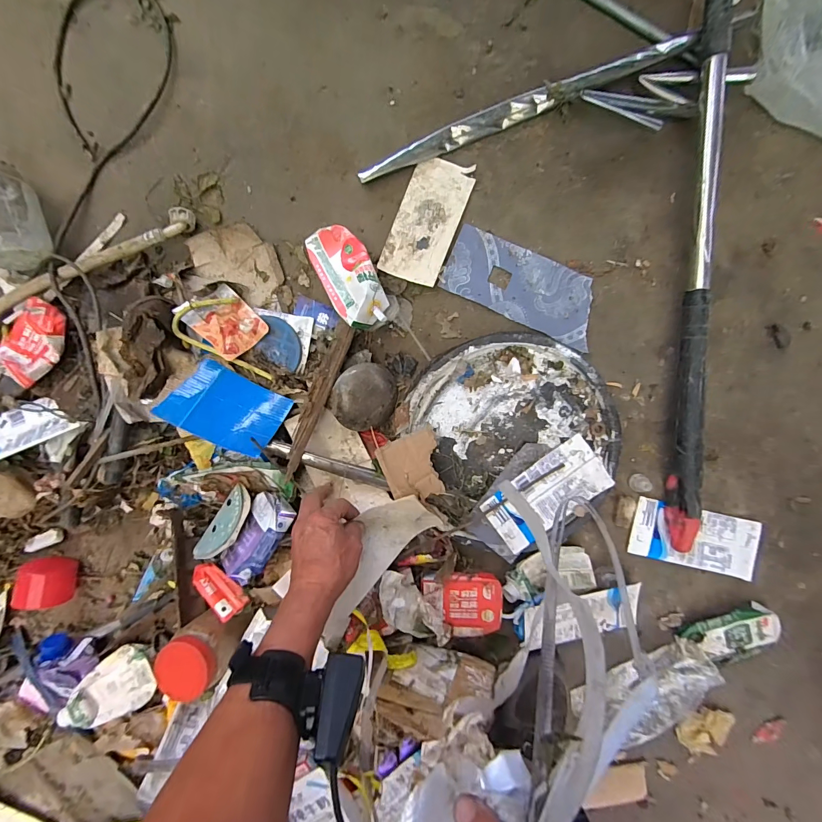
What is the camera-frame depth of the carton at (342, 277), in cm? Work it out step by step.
Edges: (324, 227), (373, 326)
Actual span across the view ≈ 14.1 cm
Span in pixels = √((373 − 324)² + (326 − 227)²) = 110 px
Focal length ≈ 380 px
Depth = focal length × actual span ÷ span in pixels = 380 × 14.1 ÷ 110 = 48.7 cm
